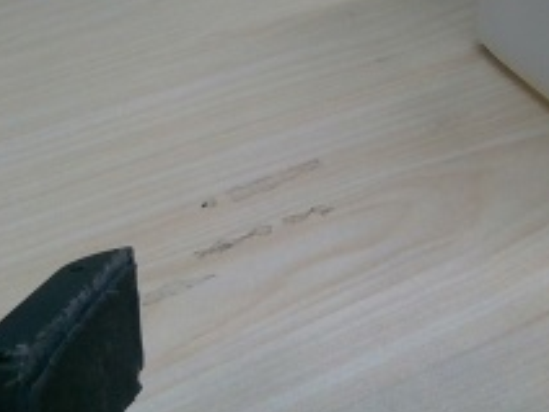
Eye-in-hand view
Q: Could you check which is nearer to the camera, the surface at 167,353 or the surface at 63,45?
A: the surface at 167,353
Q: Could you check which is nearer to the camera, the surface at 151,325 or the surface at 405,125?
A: the surface at 151,325
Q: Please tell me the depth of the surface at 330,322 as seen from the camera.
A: around 7.0 inches
